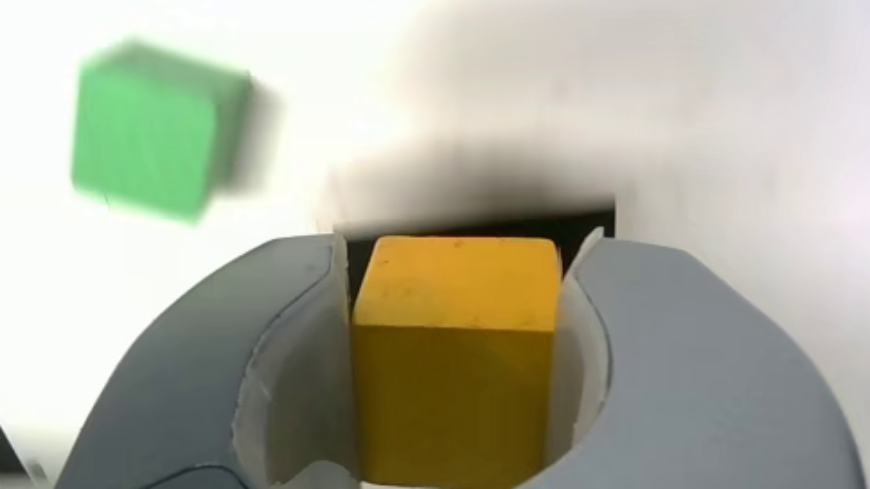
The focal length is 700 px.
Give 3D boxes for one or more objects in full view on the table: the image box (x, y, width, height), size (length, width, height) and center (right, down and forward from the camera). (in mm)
- green cube: [72, 43, 180, 176], [42, 37, 43], [-80, -37, 210] mm

